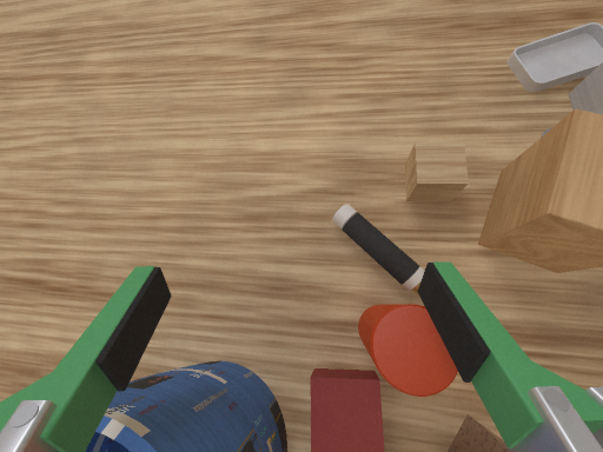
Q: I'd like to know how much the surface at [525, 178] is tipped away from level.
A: 90 degrees
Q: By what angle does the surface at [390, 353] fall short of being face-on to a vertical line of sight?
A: 0 degrees
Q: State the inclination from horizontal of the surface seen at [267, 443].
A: 86 degrees
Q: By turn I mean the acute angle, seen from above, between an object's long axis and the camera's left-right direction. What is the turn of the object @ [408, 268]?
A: 46 degrees
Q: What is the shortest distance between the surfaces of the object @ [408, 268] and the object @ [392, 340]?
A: 0.015 metres
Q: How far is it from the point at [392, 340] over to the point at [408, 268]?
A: 0.083 metres
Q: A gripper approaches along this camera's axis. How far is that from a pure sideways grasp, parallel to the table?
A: 72 degrees
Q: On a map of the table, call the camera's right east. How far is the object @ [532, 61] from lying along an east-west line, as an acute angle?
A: 16 degrees
